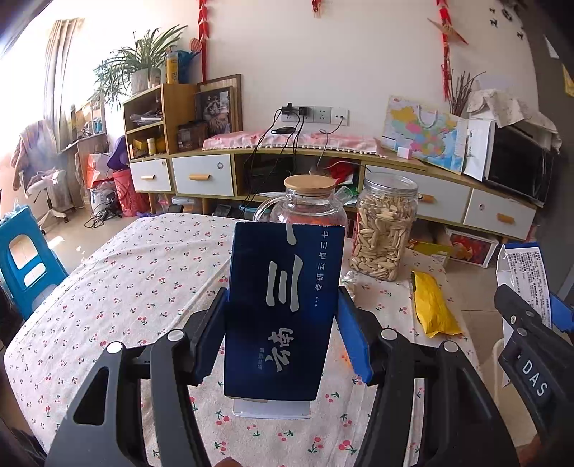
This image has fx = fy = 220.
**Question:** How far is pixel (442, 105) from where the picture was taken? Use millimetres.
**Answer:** 706 mm.

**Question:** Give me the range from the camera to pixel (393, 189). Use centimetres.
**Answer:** 26.8 cm.

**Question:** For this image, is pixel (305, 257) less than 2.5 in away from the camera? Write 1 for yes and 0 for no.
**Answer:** 0

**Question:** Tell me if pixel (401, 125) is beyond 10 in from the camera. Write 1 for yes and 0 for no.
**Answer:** 1

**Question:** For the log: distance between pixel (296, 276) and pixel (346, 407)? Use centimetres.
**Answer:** 17.2 cm.

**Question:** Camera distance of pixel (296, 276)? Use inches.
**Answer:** 4.1 in.

